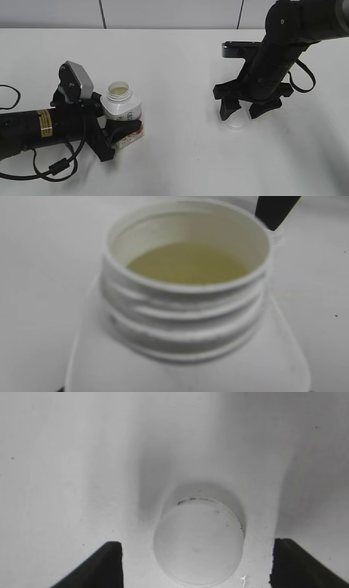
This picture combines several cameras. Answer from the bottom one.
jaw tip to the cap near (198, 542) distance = 1.0 in
